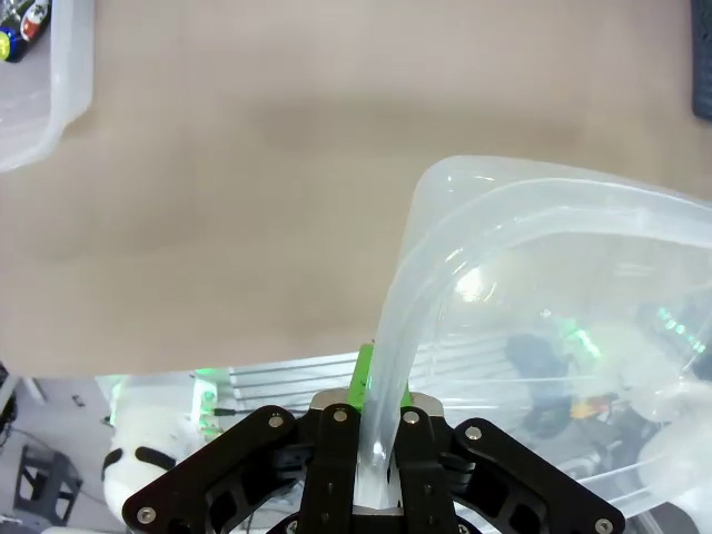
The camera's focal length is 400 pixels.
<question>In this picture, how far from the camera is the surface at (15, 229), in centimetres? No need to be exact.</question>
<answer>30 cm.</answer>
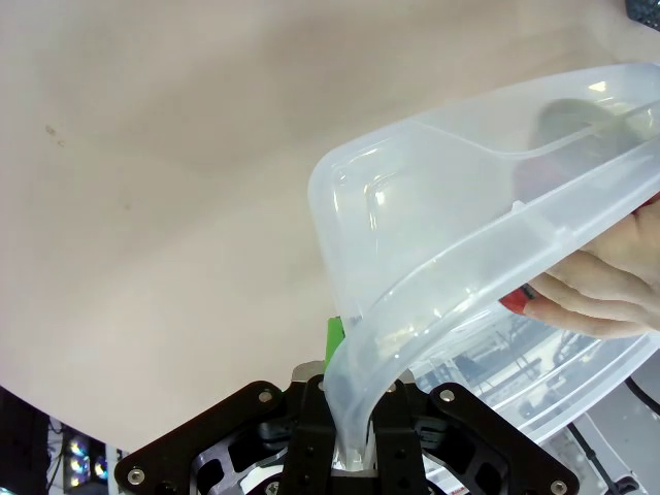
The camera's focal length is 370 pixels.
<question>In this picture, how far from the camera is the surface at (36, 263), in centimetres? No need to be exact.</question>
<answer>26 cm.</answer>
